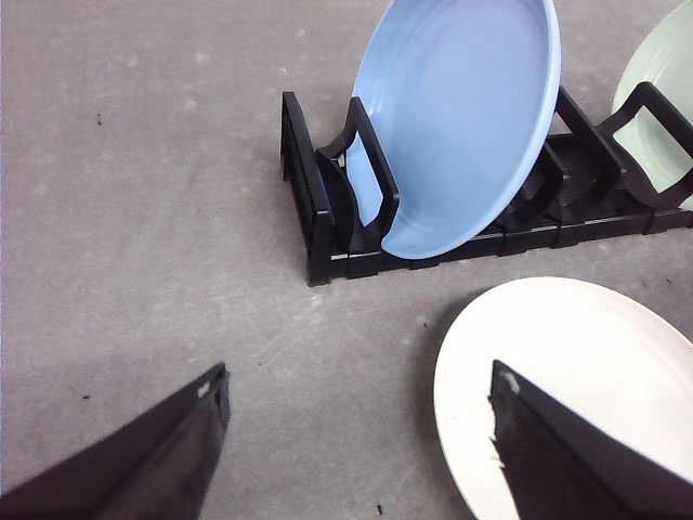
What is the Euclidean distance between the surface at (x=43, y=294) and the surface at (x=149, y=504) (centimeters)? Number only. 29.6
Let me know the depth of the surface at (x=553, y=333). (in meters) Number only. 0.354
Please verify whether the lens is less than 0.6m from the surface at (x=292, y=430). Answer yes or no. Yes.
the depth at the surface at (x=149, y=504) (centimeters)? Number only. 8.4
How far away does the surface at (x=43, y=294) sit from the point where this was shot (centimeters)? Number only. 32.5
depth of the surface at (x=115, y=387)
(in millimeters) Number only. 296
